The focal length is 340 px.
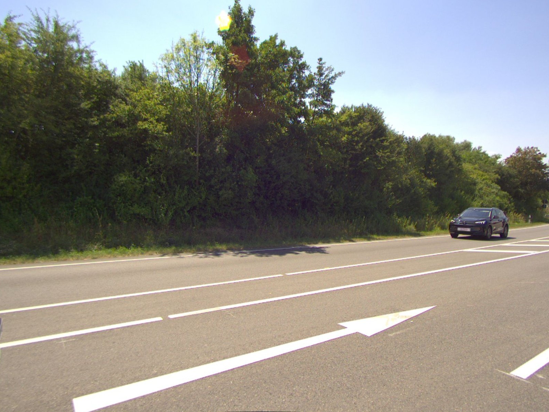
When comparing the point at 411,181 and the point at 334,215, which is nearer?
the point at 334,215

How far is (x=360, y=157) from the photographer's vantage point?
20.4 m

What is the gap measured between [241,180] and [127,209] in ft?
15.8

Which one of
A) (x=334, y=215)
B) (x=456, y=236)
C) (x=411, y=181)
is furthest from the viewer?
(x=411, y=181)

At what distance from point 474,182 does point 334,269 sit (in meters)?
39.2

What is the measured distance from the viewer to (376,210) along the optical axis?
75.5ft

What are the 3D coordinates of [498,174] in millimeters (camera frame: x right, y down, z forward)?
(30522, -4103, 47146)

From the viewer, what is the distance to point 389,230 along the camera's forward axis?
21678 millimetres

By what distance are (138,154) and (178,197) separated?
101 inches

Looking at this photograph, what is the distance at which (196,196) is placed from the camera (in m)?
14.3

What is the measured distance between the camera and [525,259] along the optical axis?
1023 centimetres

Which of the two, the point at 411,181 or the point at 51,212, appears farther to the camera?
the point at 411,181

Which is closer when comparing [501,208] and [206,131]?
[206,131]

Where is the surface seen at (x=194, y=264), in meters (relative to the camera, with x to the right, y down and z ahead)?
(-1.93, 1.35, 8.06)

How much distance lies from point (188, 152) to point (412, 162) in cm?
2117

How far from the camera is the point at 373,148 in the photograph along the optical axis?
73.5 ft

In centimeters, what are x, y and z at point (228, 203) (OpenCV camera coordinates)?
(-212, -12, 1525)

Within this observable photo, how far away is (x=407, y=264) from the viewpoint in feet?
28.9

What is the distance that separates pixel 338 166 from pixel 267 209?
6.80m

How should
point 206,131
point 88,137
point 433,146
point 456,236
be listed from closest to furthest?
point 88,137 → point 206,131 → point 456,236 → point 433,146

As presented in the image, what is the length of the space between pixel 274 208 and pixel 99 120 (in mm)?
9013

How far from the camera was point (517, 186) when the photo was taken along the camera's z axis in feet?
162

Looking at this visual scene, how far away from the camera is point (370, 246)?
12498 mm
